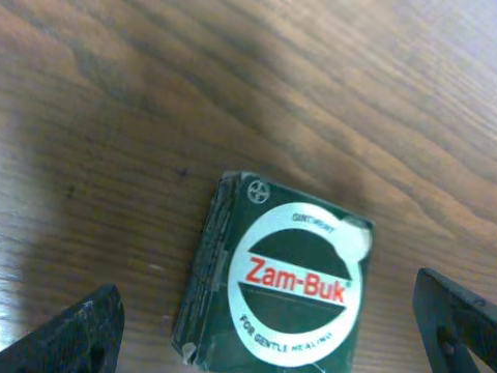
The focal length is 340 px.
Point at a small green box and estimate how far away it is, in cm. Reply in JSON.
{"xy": [267, 320], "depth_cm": 10.8}
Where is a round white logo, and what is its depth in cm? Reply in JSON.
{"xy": [286, 348], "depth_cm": 11.0}
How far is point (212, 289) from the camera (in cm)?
10.2
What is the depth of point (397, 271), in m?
0.17
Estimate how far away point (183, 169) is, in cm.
12.8
